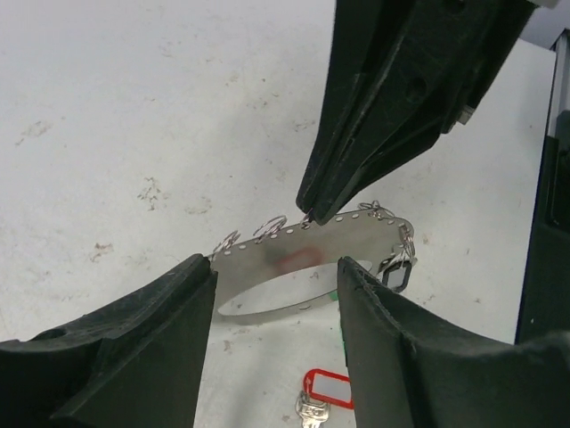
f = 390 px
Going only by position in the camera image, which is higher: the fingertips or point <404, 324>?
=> In the camera image, the fingertips appear higher than point <404, 324>.
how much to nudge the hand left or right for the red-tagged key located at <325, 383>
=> Close to 35 millimetres to the right.
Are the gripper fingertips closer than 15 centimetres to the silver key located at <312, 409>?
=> No
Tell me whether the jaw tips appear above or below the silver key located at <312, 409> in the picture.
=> The jaw tips appear above the silver key located at <312, 409> in the picture.
